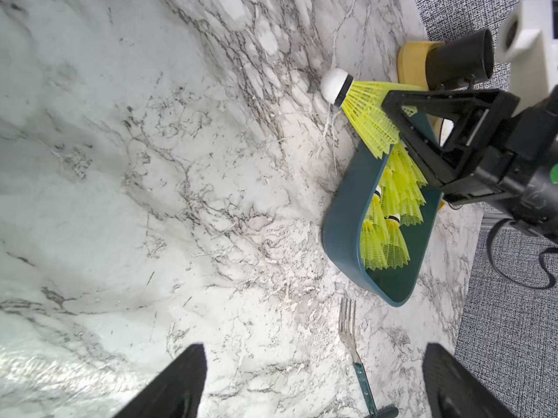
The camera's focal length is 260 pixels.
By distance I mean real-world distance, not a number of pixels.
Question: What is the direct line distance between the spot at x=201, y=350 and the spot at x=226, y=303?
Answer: Going straight from the spot at x=201, y=350 to the spot at x=226, y=303 covers 0.154 meters.

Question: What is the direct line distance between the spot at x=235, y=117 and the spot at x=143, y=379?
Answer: Going straight from the spot at x=235, y=117 to the spot at x=143, y=379 covers 0.212 meters.

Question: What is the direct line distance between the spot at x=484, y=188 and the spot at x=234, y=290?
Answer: Going straight from the spot at x=484, y=188 to the spot at x=234, y=290 covers 0.223 meters.

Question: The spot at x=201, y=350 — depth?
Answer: The distance from the camera to the spot at x=201, y=350 is 0.096 meters.

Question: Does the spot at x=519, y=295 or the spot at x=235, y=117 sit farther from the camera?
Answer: Of the two, the spot at x=519, y=295 and the spot at x=235, y=117, the farther is the spot at x=519, y=295.

